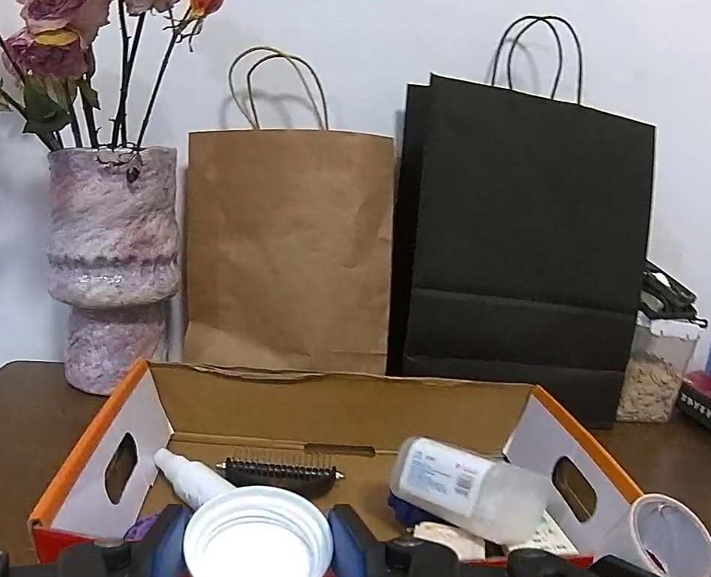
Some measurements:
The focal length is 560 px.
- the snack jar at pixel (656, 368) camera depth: 57.3 centimetres
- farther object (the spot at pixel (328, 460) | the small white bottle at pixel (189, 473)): the spot at pixel (328, 460)
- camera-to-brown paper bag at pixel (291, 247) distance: 53.8 centimetres
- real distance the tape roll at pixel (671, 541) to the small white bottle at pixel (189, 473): 28.6 centimetres
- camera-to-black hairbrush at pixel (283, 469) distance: 37.9 centimetres
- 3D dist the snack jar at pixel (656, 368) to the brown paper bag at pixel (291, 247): 42.6 centimetres
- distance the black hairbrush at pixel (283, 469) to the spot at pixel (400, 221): 28.4 centimetres
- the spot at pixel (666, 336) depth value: 55.9 centimetres
